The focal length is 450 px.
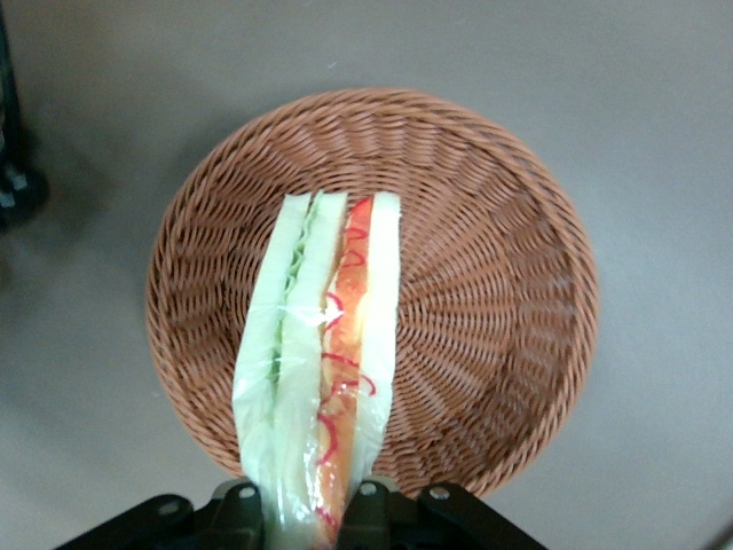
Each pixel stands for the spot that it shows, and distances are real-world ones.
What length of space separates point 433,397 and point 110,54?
34.1 centimetres

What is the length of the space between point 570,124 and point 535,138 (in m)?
0.026

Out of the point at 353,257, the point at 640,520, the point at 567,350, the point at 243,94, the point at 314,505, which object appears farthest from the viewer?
the point at 640,520

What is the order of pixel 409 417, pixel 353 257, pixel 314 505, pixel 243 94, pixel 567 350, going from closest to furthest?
1. pixel 314 505
2. pixel 353 257
3. pixel 567 350
4. pixel 243 94
5. pixel 409 417

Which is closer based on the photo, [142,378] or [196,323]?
[196,323]

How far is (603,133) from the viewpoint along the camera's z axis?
31.1 cm

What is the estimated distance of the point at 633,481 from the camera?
1.209 feet

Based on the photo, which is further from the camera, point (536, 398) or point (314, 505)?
point (536, 398)

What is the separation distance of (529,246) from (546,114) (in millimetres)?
96

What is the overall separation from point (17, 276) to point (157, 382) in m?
0.135

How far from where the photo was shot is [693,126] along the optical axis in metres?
0.308

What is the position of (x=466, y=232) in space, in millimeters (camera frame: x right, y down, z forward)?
(68, -34, 311)

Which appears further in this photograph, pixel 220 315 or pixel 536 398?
pixel 220 315

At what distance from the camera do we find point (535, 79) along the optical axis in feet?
1.000

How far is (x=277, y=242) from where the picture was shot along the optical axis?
6.49 inches

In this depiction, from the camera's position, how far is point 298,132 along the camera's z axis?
27.1 centimetres

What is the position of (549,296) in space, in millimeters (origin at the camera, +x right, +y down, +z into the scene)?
(121, 10, 299)

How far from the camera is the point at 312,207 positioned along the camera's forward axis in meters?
0.176

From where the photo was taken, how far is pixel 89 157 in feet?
1.068

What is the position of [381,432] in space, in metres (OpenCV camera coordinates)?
(0.003, 0.043, 0.125)

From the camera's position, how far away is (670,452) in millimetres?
362

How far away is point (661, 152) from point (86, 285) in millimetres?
441

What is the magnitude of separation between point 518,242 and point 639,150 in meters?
0.112
